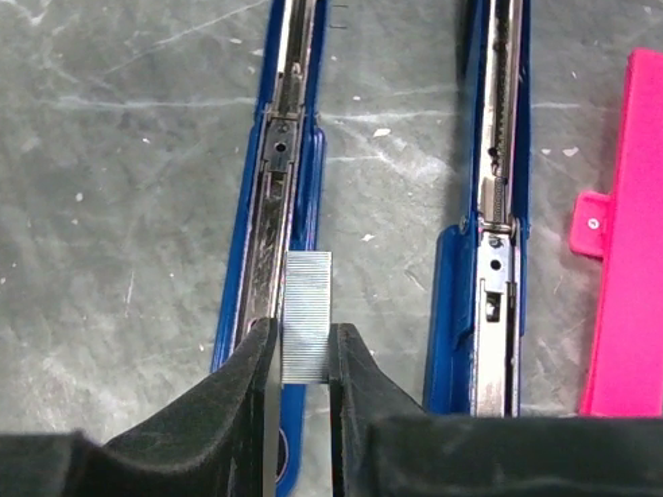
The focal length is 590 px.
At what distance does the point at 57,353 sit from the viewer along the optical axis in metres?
0.22

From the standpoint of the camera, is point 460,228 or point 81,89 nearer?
point 460,228

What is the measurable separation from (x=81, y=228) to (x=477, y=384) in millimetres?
167

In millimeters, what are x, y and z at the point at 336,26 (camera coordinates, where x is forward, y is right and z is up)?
(273, 2, 103)

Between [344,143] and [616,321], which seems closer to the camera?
[616,321]

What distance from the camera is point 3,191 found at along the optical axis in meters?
0.24

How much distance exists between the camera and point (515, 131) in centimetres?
22.9

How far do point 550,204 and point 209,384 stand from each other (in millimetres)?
189

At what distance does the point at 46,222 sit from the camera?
9.43 inches

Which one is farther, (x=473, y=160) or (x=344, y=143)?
(x=344, y=143)

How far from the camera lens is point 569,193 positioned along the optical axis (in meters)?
0.25

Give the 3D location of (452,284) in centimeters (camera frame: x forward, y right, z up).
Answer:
(22.6, 4.7, -1.4)

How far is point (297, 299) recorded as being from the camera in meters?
0.16

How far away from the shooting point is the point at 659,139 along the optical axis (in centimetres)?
23.4

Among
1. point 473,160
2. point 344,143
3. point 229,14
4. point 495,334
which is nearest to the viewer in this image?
point 495,334

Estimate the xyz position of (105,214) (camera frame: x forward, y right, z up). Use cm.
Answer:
(24.1, -9.3, 1.4)

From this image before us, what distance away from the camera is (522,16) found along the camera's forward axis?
24.4cm

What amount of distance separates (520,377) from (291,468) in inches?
3.66

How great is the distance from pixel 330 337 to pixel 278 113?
118 millimetres

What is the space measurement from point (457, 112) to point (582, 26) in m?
0.08

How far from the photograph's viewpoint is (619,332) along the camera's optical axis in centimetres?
21.4

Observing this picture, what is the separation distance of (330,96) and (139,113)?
0.08 meters

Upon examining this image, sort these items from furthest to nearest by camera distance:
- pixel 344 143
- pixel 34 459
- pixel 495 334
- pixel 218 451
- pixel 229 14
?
1. pixel 229 14
2. pixel 344 143
3. pixel 495 334
4. pixel 218 451
5. pixel 34 459
